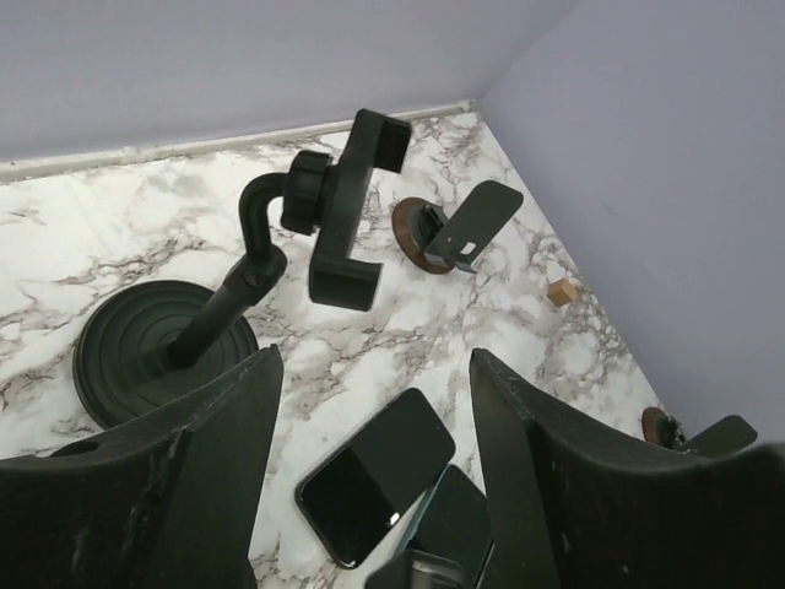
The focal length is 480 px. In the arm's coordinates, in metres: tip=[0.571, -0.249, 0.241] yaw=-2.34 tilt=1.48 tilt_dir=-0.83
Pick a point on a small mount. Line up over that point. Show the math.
Small mount: at (460, 227)
Spot straight below the gripper: (183, 484)
Offset right in the picture ≈ 0.185 m
Offset up in the picture ≈ 0.254 m
Picture right, in the arm's axes = (cos(yaw), sin(yaw)) = (cos(-2.34), sin(-2.34)) = (-0.696, -0.718)
Picture up, in the arm's axes = (-sin(yaw), cos(yaw)) = (0.718, -0.696)
Move = offset right × picture right + offset up × picture up = 0.185 × (-0.696, -0.718) + 0.254 × (0.718, -0.696) = (0.054, -0.310) m
Goal = tip + move = (0.571, -0.249) + (0.054, -0.310) = (0.625, -0.559) m
Length of the move = √(0.054² + (-0.310)²) = 0.315 m
Lined up before moving (within 0.02 m)? 0.315 ≥ 0.02, so no
